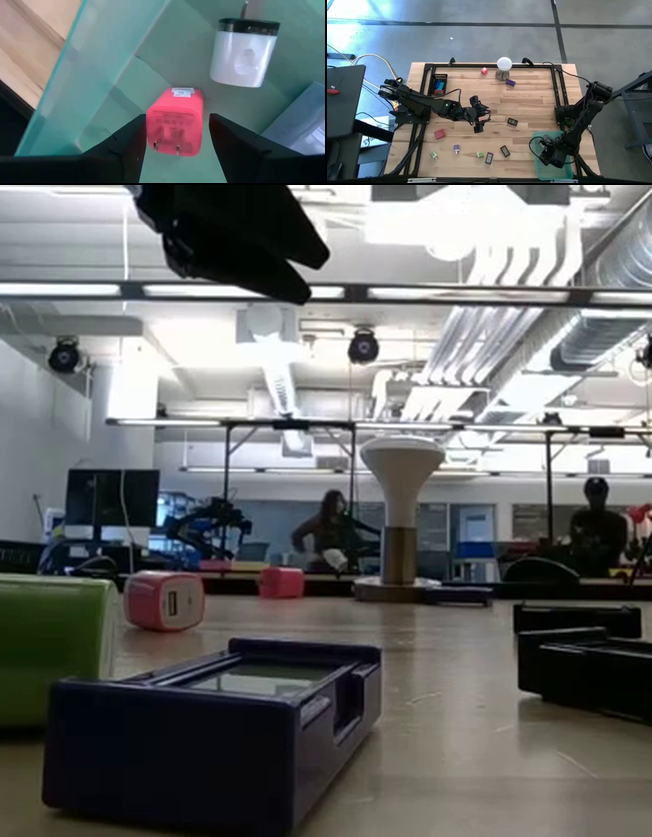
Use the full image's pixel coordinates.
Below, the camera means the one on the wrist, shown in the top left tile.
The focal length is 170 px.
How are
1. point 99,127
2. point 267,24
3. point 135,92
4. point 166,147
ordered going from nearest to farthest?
1. point 267,24
2. point 166,147
3. point 135,92
4. point 99,127

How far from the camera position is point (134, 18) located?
123 millimetres

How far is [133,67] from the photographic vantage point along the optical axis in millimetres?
136

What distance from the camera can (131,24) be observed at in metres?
0.126

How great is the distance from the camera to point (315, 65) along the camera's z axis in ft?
0.338

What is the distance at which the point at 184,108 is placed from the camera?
9.1cm

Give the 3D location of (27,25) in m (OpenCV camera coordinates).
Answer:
(-0.129, -0.061, 0.152)

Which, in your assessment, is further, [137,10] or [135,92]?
[135,92]

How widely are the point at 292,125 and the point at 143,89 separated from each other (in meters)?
0.109

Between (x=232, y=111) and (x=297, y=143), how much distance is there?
0.043m

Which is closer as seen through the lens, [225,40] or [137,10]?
[225,40]

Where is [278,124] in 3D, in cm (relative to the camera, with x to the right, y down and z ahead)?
(8.0, 2.4, 11.6)

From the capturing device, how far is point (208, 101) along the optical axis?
0.130 meters

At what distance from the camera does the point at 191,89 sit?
0.130m

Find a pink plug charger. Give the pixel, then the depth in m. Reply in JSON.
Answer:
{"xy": [174, 119], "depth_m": 0.093}

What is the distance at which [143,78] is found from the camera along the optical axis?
0.138 m

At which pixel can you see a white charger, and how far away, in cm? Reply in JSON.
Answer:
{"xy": [243, 53], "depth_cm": 8.2}

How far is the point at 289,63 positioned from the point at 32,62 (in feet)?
0.734

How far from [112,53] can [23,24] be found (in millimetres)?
95
